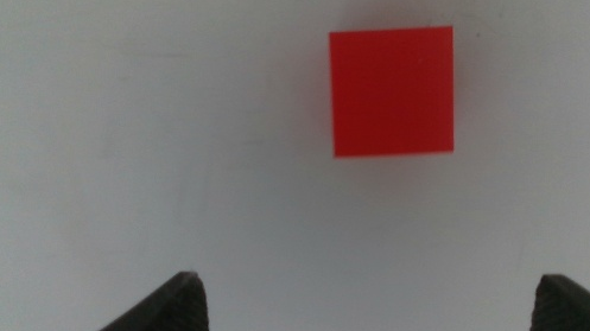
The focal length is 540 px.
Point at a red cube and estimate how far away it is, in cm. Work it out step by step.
Position in the image: (392, 91)
Opposite edges: (390, 29), (396, 155)
Size in pixels = sqrt((396 - 390)**2 + (155 - 29)**2) = 126 px
Physical size ~ 4.8 cm
Depth = focal length * physical size / size in pixels = 540 * 4.8 / 126 = 20.6 cm
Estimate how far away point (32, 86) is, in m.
0.259
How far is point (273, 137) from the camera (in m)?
0.260
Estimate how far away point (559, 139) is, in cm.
26.0
